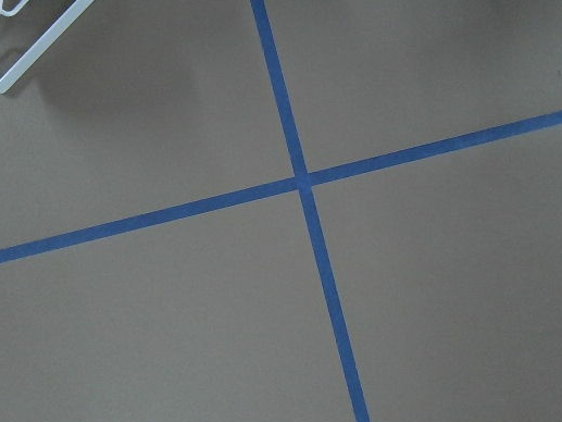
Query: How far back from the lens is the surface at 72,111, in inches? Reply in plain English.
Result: From where the picture was taken, the surface at 72,111 is about 15.5 in away.
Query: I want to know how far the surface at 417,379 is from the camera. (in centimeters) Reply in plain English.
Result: The depth of the surface at 417,379 is 38.3 cm.
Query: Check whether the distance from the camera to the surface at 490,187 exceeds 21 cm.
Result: yes
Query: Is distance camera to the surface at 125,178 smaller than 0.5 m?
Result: yes
